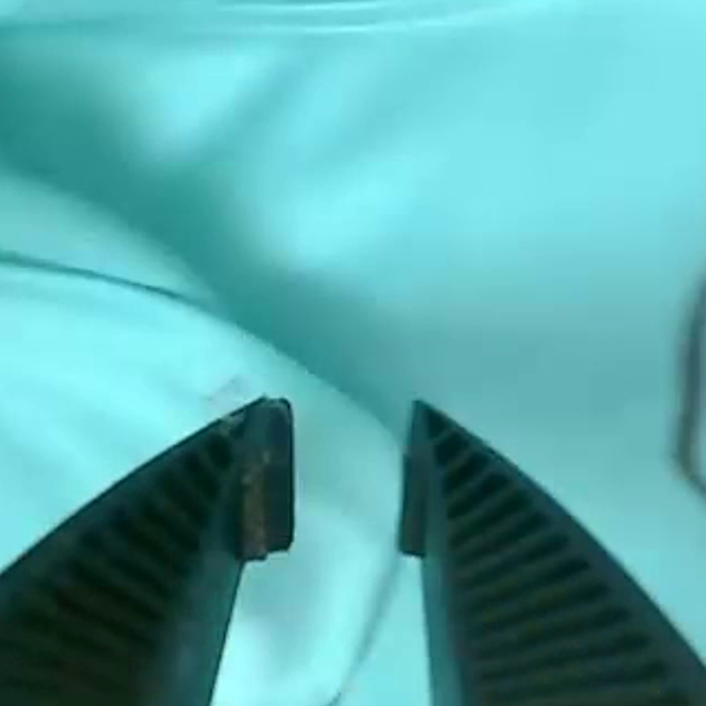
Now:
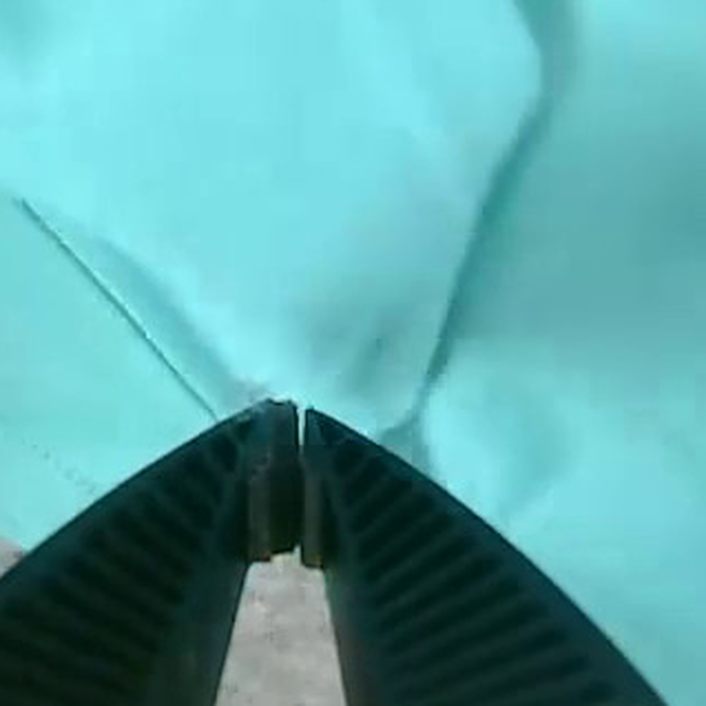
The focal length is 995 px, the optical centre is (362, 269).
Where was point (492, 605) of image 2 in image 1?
on the gripper
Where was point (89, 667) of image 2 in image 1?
on the gripper
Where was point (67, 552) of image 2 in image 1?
on the gripper
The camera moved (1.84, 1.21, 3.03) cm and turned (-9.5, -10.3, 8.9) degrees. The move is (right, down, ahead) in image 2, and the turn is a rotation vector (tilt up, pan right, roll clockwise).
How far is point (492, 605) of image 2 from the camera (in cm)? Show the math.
Same point in image 1: it moves with the camera, so can't triangulate
Estimated depth: about 9.5 cm
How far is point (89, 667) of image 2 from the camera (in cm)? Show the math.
Same point in image 1: it moves with the camera, so can't triangulate
Estimated depth: about 8.6 cm
